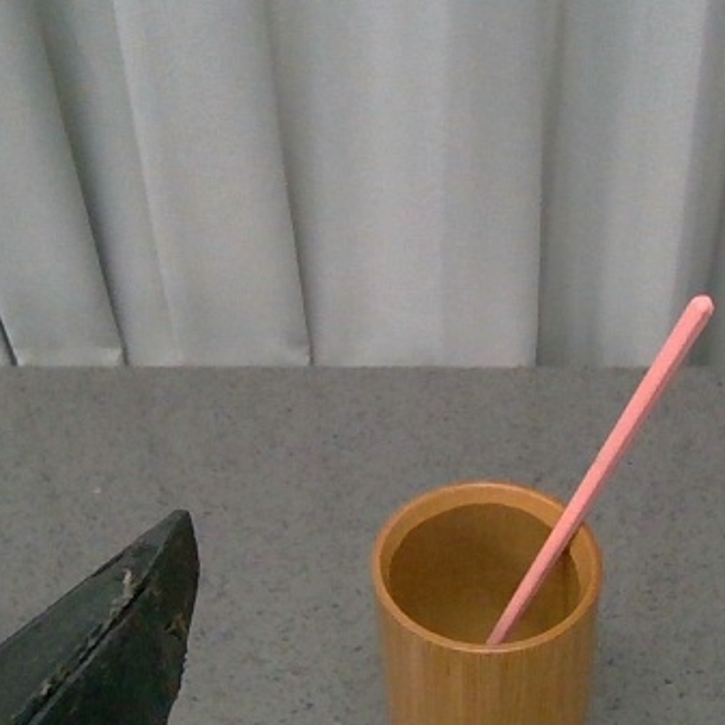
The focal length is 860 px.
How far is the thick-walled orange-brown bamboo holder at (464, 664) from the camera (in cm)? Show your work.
True size: about 7.1 cm
Edge pixels: (384, 664), (590, 664)
Size in the image = 590 - 384 = 206 px
Depth = focal length * true size / size in the image = 860 * 7.1 / 206 = 29.6 cm
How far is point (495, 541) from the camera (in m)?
0.340
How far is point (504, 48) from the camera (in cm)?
52.1
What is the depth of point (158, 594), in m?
0.087
